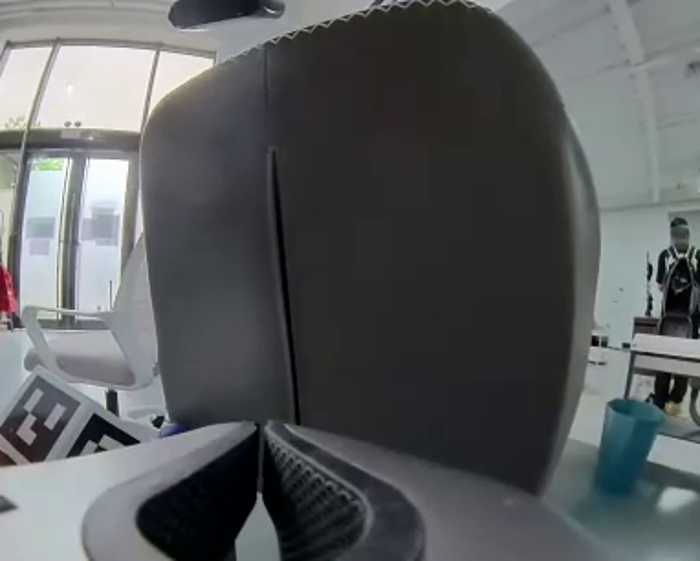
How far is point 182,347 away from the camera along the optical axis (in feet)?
0.72

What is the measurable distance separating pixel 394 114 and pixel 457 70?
41 mm

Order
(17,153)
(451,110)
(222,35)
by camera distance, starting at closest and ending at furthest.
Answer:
(451,110), (17,153), (222,35)

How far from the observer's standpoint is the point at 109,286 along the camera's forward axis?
2.77 metres

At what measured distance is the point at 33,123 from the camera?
1975mm

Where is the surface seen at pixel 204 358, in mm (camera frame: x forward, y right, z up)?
(212, -123, -69)

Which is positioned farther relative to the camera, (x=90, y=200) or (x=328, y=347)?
(x=90, y=200)

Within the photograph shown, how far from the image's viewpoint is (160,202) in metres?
0.19

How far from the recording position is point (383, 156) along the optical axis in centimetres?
14.4

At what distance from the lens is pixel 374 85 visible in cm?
13.6

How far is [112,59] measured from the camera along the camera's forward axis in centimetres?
260.0

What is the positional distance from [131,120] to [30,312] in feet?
13.20

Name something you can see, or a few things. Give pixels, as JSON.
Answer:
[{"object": "teal cup", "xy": [625, 442]}]

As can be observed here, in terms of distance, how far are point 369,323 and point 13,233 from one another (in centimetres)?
460.8

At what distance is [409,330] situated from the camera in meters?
0.16

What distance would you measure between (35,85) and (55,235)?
100.25 inches

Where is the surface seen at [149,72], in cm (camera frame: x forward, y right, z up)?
(295.2, -280.9, 331.6)
